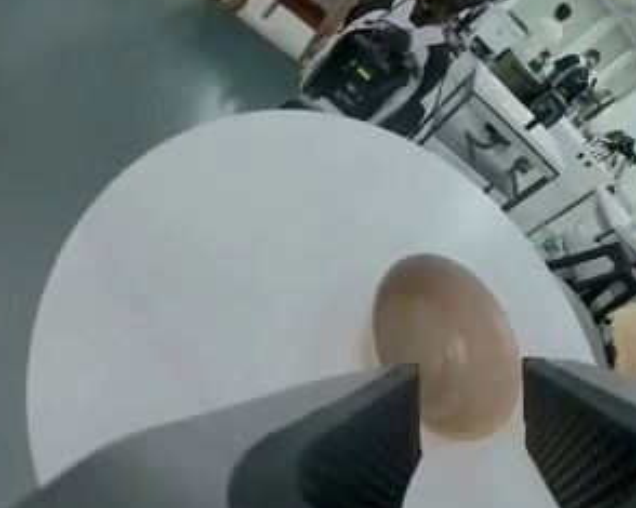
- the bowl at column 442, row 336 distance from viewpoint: 8.7 inches
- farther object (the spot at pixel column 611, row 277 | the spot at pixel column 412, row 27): The spot at pixel column 412, row 27
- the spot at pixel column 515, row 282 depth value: 13.0 inches
